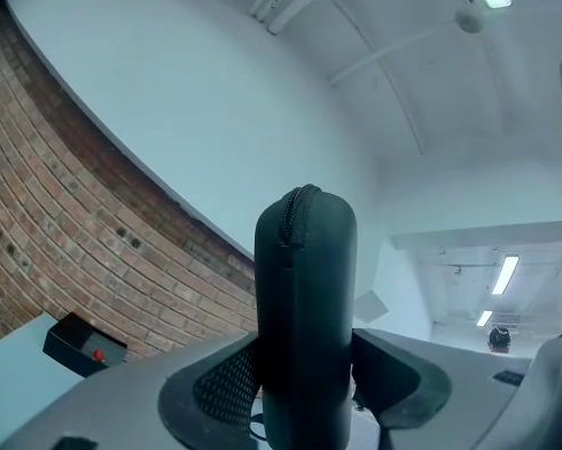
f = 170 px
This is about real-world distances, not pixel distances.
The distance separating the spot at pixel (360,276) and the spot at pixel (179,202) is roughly 1.14 m.
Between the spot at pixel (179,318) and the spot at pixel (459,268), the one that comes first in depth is the spot at pixel (179,318).
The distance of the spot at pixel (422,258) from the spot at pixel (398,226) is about 1.54 m.
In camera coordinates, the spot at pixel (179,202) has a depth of 0.70 m.
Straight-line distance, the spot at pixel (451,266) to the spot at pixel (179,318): 3.21 m.
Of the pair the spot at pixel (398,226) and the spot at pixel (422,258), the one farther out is the spot at pixel (422,258).
